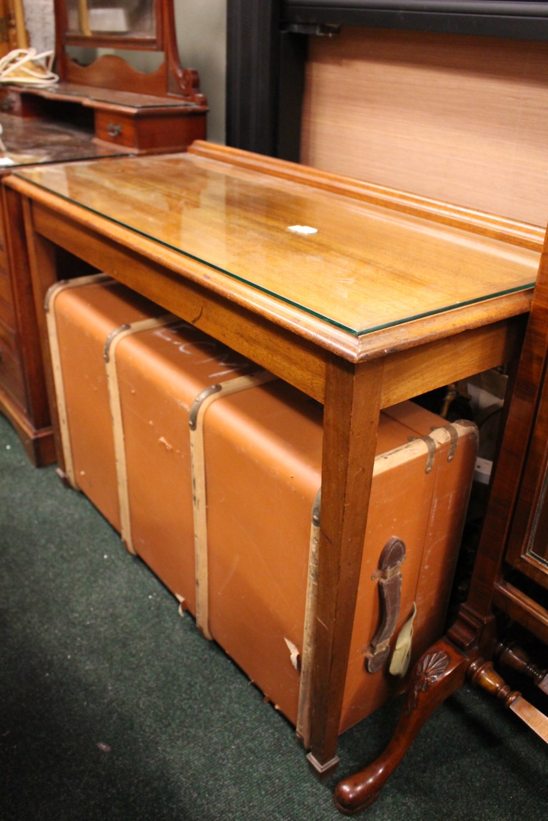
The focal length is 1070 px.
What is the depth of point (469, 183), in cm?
198.3
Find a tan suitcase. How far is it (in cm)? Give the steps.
Position in the image: (256, 498)
Endpoints: (49, 314), (433, 640)
Size in the image = √((433 - 49)² + (640 - 314)²) = 504 px
Actual size ≈ 84.5 cm
Distance = focal length · actual size / size in the image = 1070 · 84.5 / 504 = 179.4 cm
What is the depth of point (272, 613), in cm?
175.3
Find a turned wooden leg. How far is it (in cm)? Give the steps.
Position in the image: (411, 720)
Endpoints: (347, 814), (455, 649)
Size in the image = √((455 - 347)² + (814 - 649)²) = 197 px
Actual size ≈ 31.6 cm
Distance = focal length · actual size / size in the image = 1070 · 31.6 / 197 = 171.6 cm
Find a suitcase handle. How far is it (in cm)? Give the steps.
Position in the image: (386, 602)
Endpoints: (376, 671), (396, 536)
Size in the image = √((396 - 376)² + (671 - 536)²) = 136 px
Actual size ≈ 21.5 cm
Distance = focal length · actual size / size in the image = 1070 · 21.5 / 136 = 169.2 cm
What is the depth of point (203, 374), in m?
1.872
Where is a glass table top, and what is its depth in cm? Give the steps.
Position in the image: (295, 240)
Endpoints: (20, 170), (529, 285)
Size in the image = √((529 - 20)² + (285 - 170)²) = 522 px
Actual size ≈ 84.9 cm
Distance = focal length · actual size / size in the image = 1070 · 84.9 / 522 = 174.0 cm
